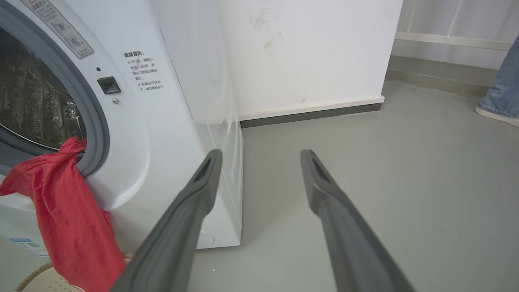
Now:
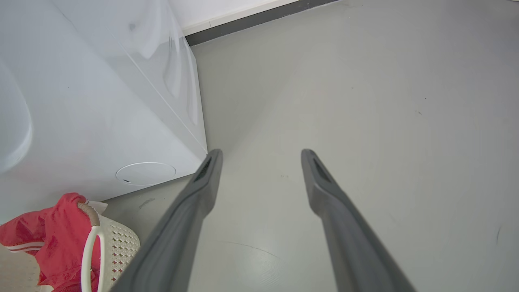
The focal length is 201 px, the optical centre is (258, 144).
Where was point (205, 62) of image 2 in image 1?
[251, 144]
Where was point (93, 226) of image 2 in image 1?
hidden
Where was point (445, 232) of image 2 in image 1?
out of view
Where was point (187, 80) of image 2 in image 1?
[238, 161]
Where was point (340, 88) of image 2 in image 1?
[368, 190]
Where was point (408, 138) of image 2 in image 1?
[432, 253]
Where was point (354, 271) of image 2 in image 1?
on the gripper
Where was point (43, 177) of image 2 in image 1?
[115, 224]
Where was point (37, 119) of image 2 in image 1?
[143, 186]
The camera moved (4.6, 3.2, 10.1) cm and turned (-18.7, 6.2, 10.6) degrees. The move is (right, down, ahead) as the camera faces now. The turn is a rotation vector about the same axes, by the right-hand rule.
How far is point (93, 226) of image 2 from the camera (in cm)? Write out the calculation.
In image 1: hidden, so can't triangulate
Estimated depth: about 31.5 cm
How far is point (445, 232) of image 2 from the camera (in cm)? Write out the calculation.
In image 1: out of view, so can't triangulate
Estimated depth: about 34.4 cm
